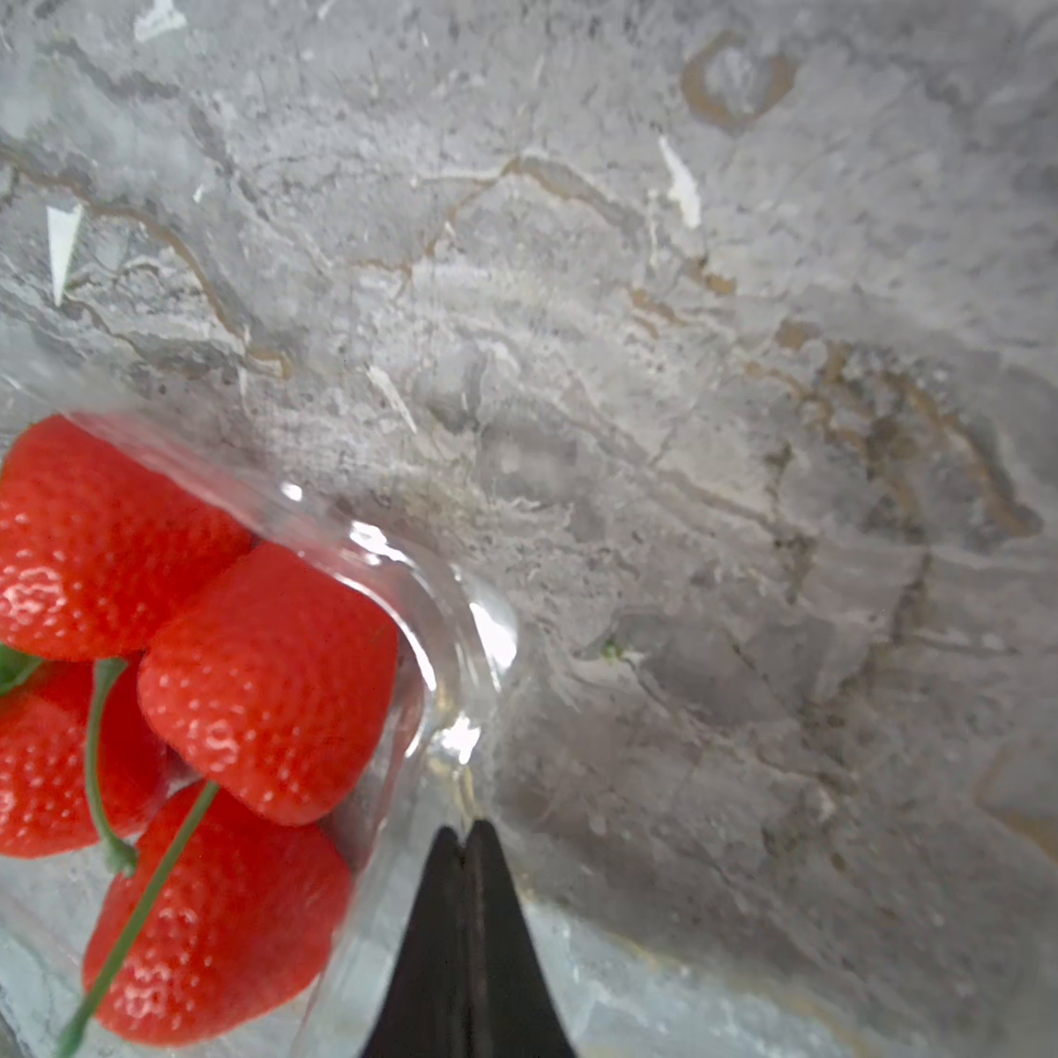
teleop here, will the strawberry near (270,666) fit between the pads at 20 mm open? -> No
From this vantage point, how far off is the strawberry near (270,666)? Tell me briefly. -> About 96 mm.
